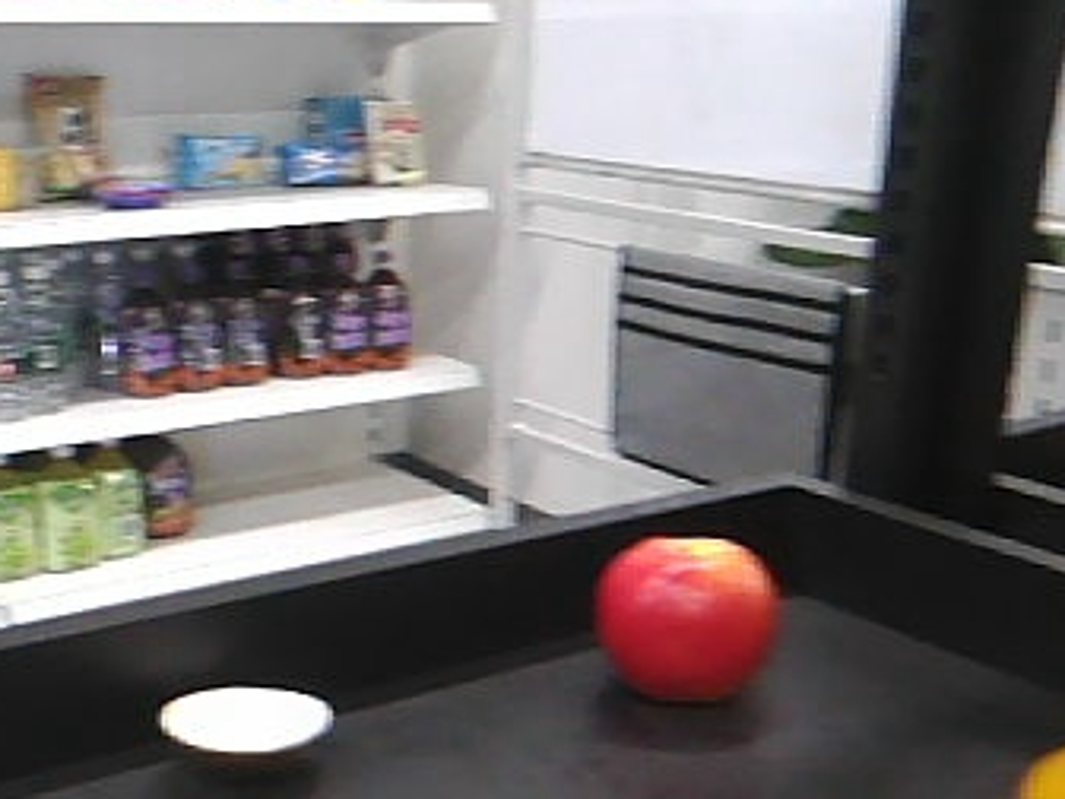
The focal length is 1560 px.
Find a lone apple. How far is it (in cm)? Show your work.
Position in the image: (686, 616)
Endpoints: (597, 619), (778, 619)
Span in pixels = 778 - 597 = 181 px
Actual span ~ 9.6 cm
Depth = focal length * actual span / span in pixels = 1560 * 9.6 / 181 = 82.7 cm
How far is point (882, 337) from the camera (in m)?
0.984
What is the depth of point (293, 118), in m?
2.863
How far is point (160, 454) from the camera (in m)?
2.640
